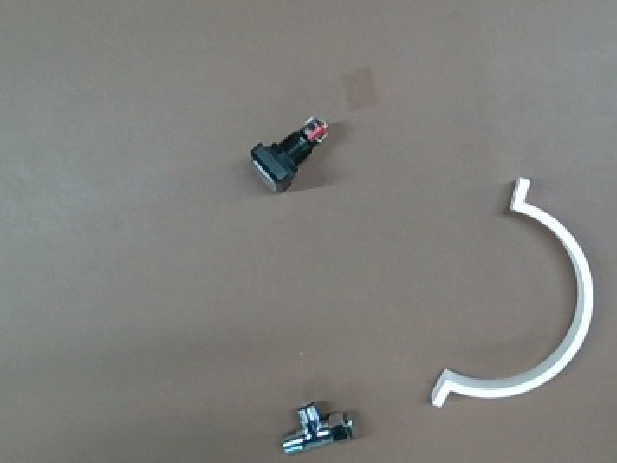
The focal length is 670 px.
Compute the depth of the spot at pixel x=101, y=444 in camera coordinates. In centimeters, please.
Depth: 59.5 cm.
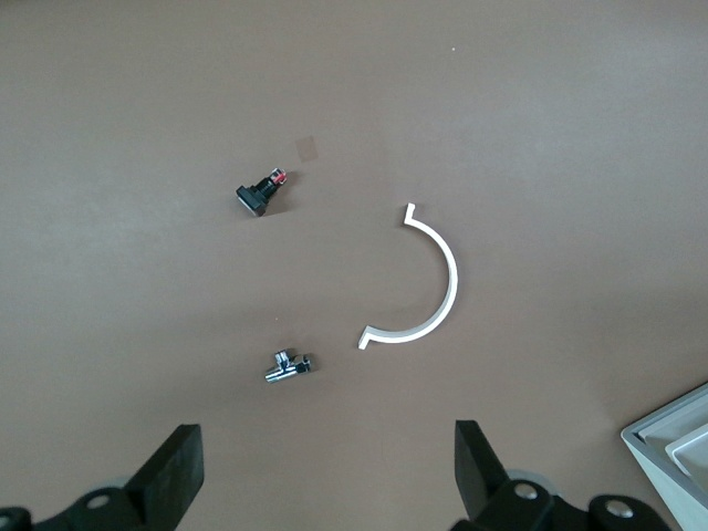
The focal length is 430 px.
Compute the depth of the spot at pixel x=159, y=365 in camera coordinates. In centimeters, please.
Depth: 58.5 cm.
